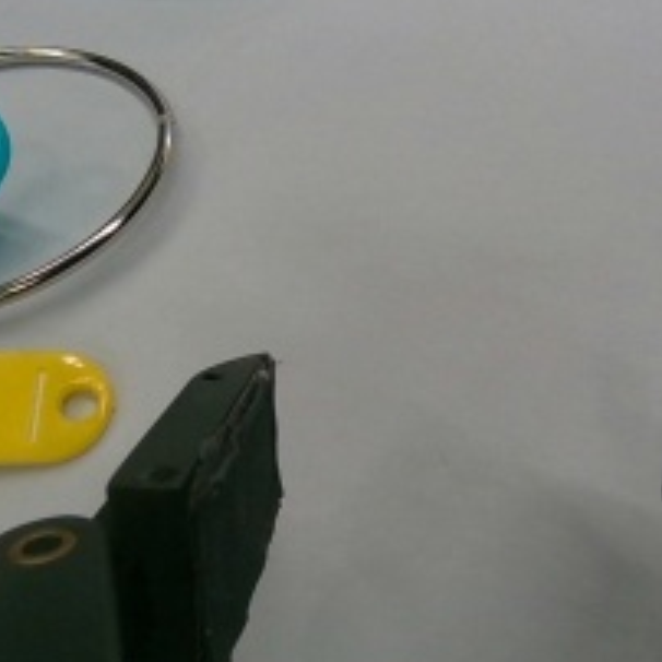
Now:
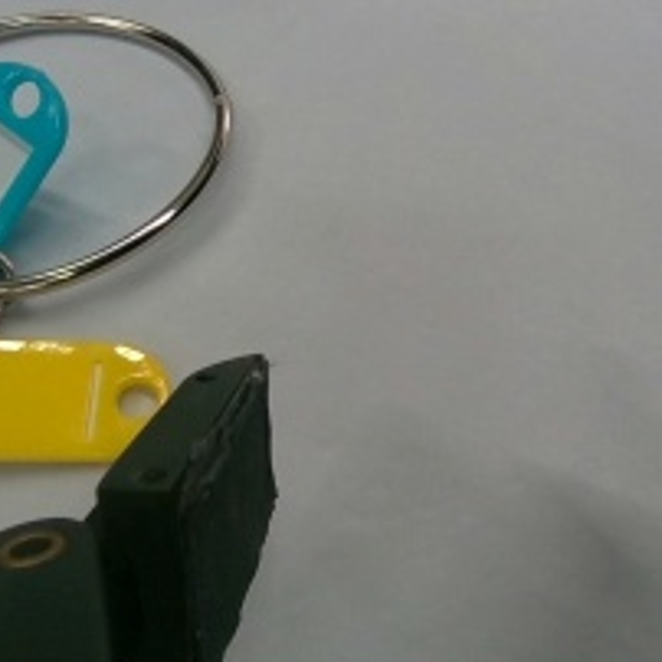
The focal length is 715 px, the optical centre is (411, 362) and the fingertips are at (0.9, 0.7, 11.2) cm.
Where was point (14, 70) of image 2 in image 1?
out of view
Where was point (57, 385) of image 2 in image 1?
[2, 392]
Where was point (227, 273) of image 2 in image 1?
[169, 281]
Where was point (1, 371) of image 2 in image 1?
out of view
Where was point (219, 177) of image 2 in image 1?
[162, 190]
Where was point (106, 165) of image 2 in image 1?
[57, 187]
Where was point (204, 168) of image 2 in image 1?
[146, 182]
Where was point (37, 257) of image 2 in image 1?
out of view
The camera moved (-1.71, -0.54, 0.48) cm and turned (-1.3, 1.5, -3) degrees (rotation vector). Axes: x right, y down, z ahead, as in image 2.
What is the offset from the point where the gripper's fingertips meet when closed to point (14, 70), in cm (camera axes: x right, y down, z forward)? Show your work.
Match in image 1: out of view, so can't triangulate
Estimated depth ≈ 13.4 cm
Right of the camera = (x − centre x) × depth / focal length = (14 − 411) × 13.4 / 715 = -7.4 cm
Down from the camera = (y − centre y) × depth / focal length = (70 − 362) × 13.4 / 715 = -5.5 cm
From the fingertips = (right, down, depth) − fingertips = (-7.4, -5.5, 13.4) − (0.9, 0.7, 11.2) = (-8.3, -6.2, 2.2) cm
Between the fingers? no
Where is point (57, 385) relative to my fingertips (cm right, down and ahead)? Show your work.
Match in image 1: (2, 392)
Lens distortion: small
With the camera's turn undone = (2, 392) rotated by (1.3, -1.5, 3) degrees = (-24, 354)
Parallax in x = -24 − 57 = -81 px
Pixels from centre = -24 − 411 = -435 px
Depth = (focal length × move right − pixels from centre × move ahead) / parallax = (715 × (-1.71) − (-435) × 0.48) / (-81) = (-1222.65 − (-208.8)) / (-81) = -1013.85 / (-81) = 12.5 cm
Right of the camera = (x − centre x) × depth / focal length = (57 − 411) × 12.5 / 715 = -6.2 cm
Down from the camera = (y − centre y) × depth / focal length = (385 − 362) × 12.5 / 715 = 0.4 cm
From the fingertips = (right, down, depth) − fingertips = (-6.2, 0.4, 12.5) − (0.9, 0.7, 11.2) = (-7.1, -0.3, 1.3) cm
Between the fingers? no
